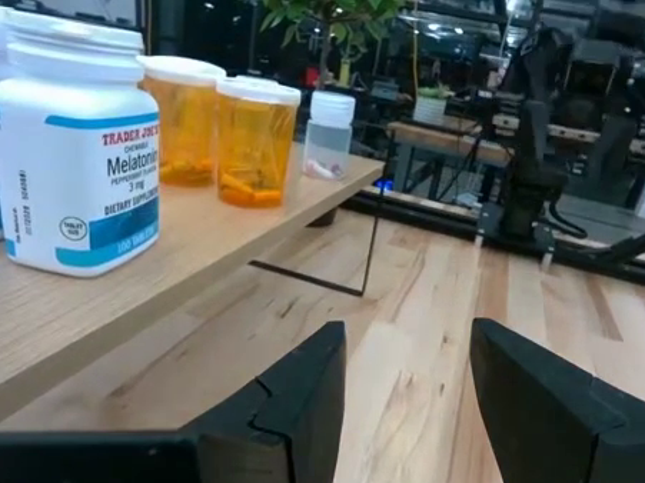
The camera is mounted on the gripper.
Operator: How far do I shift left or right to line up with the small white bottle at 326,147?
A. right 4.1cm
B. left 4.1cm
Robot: B.
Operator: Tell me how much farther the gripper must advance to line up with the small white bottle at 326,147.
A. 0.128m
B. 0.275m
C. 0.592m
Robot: B.
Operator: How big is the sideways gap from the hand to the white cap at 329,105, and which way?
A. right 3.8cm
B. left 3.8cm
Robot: B.
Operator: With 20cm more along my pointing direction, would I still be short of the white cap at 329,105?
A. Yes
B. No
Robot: A.
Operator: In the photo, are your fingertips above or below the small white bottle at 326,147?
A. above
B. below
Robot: B.
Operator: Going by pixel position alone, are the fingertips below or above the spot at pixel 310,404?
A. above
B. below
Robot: A.
